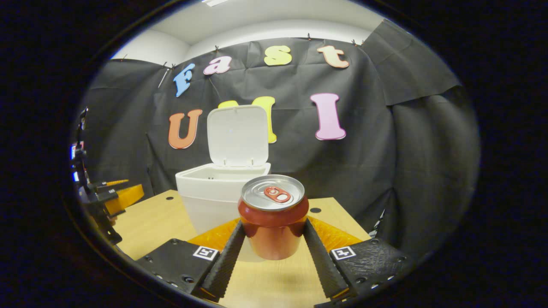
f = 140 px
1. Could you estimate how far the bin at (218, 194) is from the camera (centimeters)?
22.4
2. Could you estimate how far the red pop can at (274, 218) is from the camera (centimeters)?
9.6
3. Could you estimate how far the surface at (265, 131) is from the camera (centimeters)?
38.6
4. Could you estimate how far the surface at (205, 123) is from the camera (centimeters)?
74.9
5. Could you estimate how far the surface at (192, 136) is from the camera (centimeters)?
76.0
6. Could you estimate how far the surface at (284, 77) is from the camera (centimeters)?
70.2
